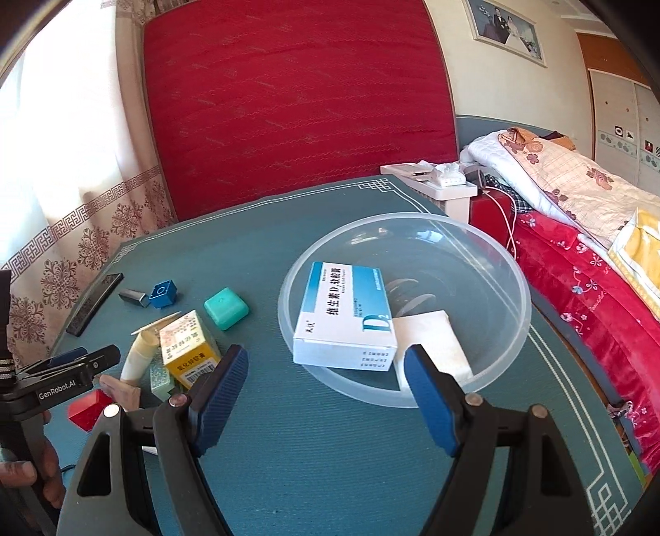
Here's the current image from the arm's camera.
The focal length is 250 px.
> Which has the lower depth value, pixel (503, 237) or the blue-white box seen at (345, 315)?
the blue-white box seen at (345, 315)
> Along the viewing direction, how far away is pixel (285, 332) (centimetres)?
19.5 cm
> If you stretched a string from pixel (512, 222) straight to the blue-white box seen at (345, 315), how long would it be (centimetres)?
123.4 cm
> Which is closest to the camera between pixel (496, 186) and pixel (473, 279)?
pixel (473, 279)
